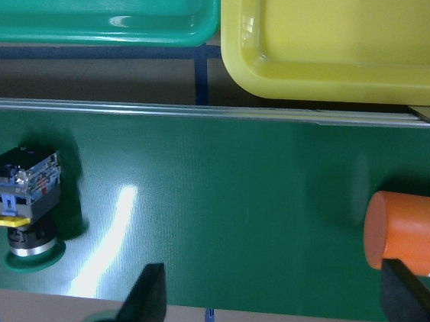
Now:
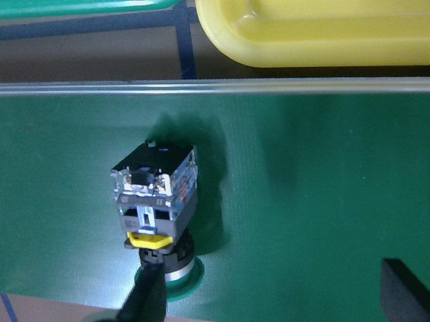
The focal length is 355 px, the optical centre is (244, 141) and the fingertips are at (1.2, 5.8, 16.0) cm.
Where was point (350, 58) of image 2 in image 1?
[337, 95]
